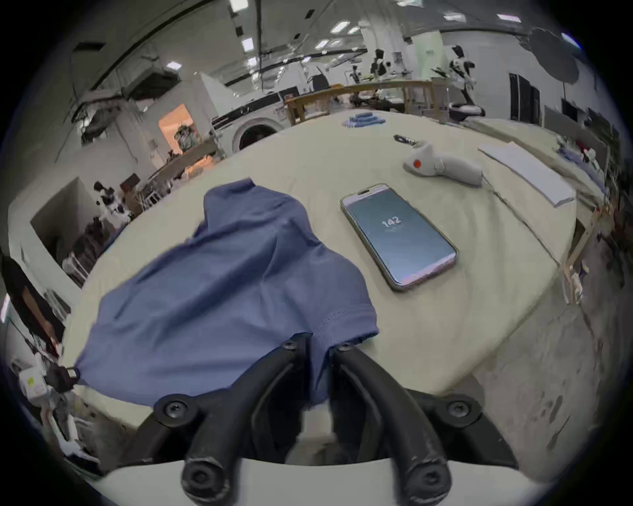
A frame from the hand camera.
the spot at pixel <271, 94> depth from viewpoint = 1089 mm
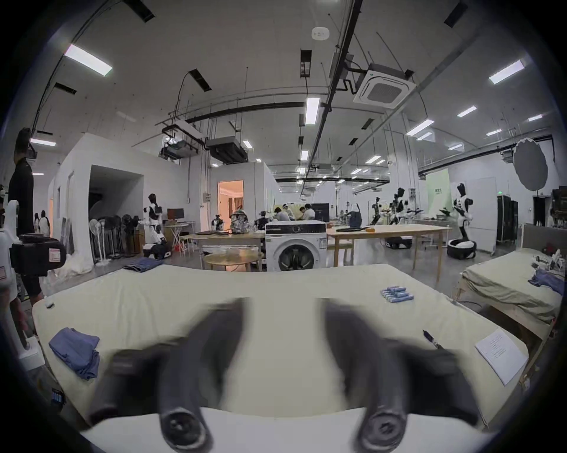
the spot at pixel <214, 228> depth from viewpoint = 3760 mm
